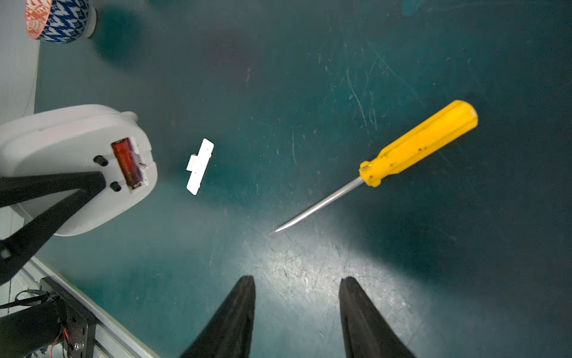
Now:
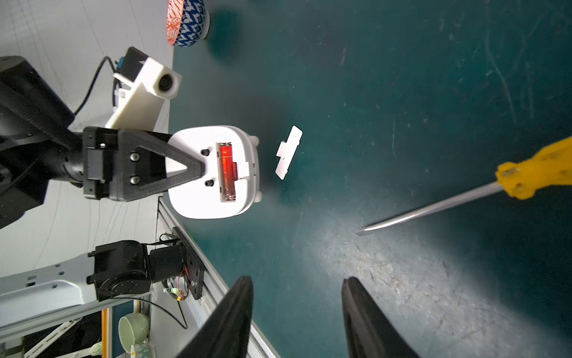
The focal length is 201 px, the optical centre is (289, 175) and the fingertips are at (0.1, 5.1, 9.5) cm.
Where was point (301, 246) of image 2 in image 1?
[219, 261]
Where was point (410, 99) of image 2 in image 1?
[303, 115]
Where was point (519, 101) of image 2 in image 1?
[369, 117]
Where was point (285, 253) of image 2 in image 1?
[202, 272]
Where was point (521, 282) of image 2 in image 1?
[382, 248]
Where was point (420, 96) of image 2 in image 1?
[310, 112]
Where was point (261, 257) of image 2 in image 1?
[175, 284]
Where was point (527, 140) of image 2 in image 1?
[375, 145]
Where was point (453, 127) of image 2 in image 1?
[333, 137]
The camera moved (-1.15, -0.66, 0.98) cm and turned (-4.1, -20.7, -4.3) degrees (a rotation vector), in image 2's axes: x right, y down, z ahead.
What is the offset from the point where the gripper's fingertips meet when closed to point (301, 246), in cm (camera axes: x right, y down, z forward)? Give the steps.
In image 1: (219, 261)
Lens distortion: small
With the camera's turn undone = (219, 261) rotated by (4.1, 20.7, 4.3) degrees = (290, 238)
Parallax in x = 290 - 301 = -11 px
Pixels from centre = 290 - 289 = 1 px
Depth = (focal length × move right - pixels from centre × move ahead) / parallax = (201 × (-1.15) - 1 × 0.98) / (-11) = (-231.15 - 0.98) / (-11) = -232.13 / (-11) = 21.1 cm
Right of the camera ≈ 1.3 cm
Down from the camera ≈ 7.0 cm
From the fingertips = (right, down, depth) - fingertips = (1.3, 7.0, 21.1) - (0.1, 5.1, 9.5) = (1.2, 1.9, 11.6) cm
Between the fingers? no
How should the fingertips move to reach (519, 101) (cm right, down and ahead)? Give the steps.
In image 1: (369, 117)
Lens distortion: small
With the camera's turn undone = (369, 117) rotated by (4.1, 20.7, 4.3) degrees = (483, 94)
Parallax in x = 483 - 519 = -36 px
Pixels from centre = 483 - 289 = 194 px
Depth = (focal length × move right - pixels from centre × move ahead) / parallax = (201 × (-1.15) - 194 × 0.98) / (-36) = (-231.15 - 190.12) / (-36) = -421.27 / (-36) = 11.7 cm
Right of the camera ≈ 13.5 cm
Down from the camera ≈ -4.0 cm
From the fingertips = (right, down, depth) - fingertips = (13.5, -4.0, 11.7) - (0.1, 5.1, 9.5) = (13.4, -9.1, 2.2) cm
Between the fingers? no
